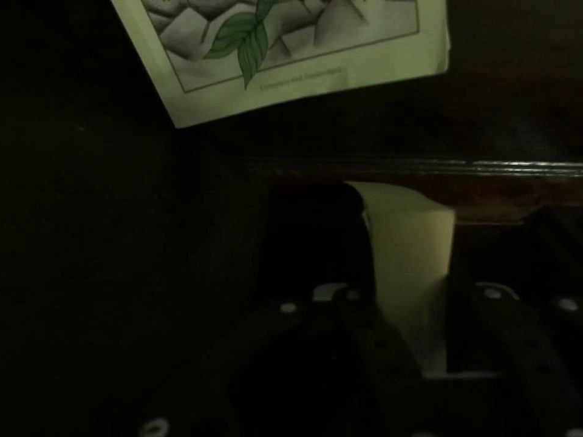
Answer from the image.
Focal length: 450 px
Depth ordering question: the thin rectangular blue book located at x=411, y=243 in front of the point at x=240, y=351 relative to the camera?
no

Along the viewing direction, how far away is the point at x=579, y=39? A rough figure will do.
19 cm

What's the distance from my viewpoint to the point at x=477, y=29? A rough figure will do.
20 cm

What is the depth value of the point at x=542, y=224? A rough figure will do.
23 cm

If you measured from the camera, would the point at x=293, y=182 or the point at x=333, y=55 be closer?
the point at x=333, y=55

